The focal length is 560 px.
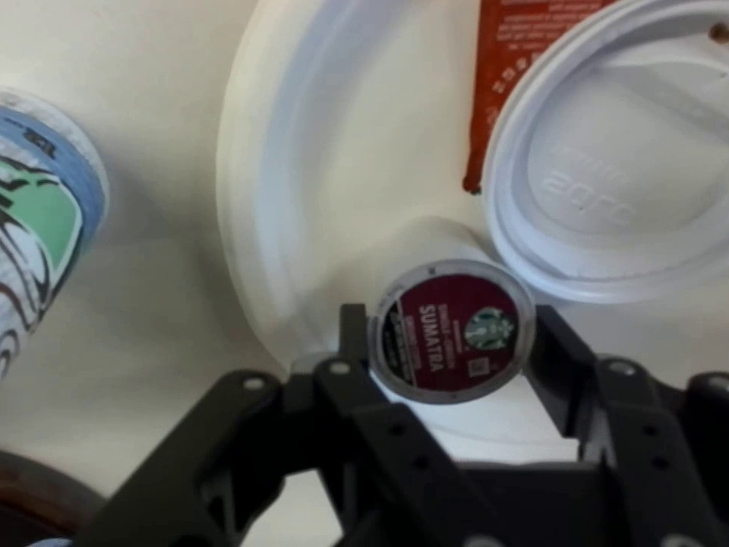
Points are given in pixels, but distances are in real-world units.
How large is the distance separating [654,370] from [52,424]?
0.809 ft

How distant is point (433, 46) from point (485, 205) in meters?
0.048

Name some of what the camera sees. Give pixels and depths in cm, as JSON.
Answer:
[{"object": "coffee capsule", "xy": [442, 346], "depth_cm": 16.2}]

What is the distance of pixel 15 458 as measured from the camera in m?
0.238

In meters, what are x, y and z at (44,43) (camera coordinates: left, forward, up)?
(0.093, 0.158, 0.067)

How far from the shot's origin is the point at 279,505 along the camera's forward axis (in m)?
0.262

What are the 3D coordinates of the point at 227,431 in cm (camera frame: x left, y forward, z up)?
(2.5, 10.1, -2.9)

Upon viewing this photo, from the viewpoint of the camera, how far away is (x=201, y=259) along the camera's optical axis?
0.195 m

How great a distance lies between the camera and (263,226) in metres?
0.172

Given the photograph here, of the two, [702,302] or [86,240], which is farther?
[702,302]

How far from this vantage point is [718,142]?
162mm

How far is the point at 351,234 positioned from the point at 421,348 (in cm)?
4.9

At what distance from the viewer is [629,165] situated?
0.546 ft

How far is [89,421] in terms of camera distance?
23.2cm

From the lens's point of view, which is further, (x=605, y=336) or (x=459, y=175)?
(x=605, y=336)

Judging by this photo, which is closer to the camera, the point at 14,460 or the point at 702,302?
the point at 702,302

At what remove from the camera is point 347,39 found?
0.506ft

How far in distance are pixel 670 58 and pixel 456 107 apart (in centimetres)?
5.5
